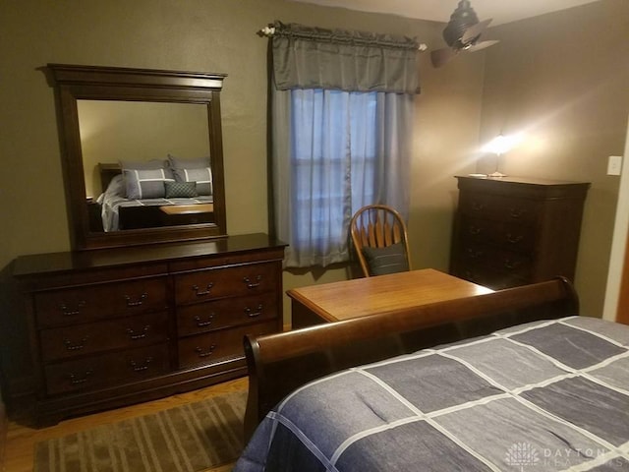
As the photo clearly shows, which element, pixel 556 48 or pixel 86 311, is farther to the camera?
pixel 556 48

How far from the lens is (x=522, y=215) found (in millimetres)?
3113

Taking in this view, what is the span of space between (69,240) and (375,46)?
2.39m

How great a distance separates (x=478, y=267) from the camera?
140 inches

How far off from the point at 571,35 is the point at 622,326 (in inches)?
89.8

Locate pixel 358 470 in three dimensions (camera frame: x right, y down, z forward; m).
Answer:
(0.10, 0.53, 1.02)

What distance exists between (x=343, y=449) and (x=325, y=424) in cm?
10

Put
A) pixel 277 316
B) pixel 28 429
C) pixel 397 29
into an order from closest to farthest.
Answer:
pixel 28 429
pixel 277 316
pixel 397 29

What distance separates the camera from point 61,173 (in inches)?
100

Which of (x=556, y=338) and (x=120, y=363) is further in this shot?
(x=120, y=363)

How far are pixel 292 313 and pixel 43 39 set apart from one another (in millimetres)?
1956

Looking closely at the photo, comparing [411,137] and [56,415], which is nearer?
[56,415]

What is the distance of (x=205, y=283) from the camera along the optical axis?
2.58m

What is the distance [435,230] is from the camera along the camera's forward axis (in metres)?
3.96

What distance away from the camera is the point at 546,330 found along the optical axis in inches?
66.9

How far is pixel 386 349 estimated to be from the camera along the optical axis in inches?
67.6

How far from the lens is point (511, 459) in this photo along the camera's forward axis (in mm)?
1008

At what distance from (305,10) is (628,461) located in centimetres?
298

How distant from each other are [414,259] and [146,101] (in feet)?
8.04

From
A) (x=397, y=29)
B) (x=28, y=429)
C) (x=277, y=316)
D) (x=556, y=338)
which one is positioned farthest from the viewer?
(x=397, y=29)

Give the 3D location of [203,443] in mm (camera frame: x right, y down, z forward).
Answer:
(-534, 1003, 2180)

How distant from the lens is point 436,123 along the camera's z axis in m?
3.73

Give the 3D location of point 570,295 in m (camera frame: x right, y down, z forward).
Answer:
(1.15, 0.27, 2.03)
